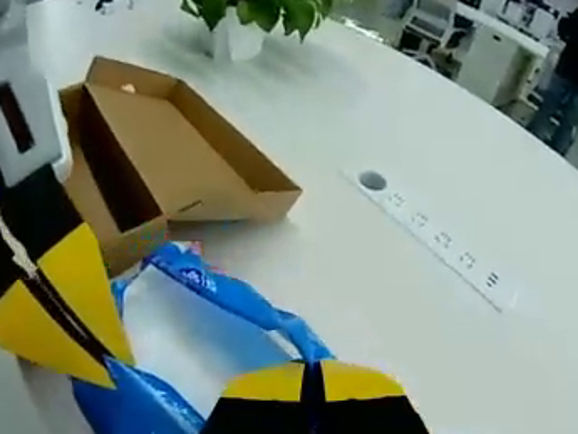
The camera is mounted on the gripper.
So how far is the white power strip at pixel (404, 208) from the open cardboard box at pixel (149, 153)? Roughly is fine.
32 cm.
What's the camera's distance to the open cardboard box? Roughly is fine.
33 cm.
